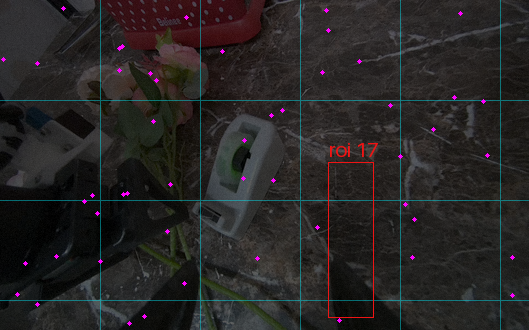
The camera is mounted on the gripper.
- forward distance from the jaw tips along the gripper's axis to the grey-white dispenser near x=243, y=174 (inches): 3.8
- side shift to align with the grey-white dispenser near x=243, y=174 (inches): left 0.8
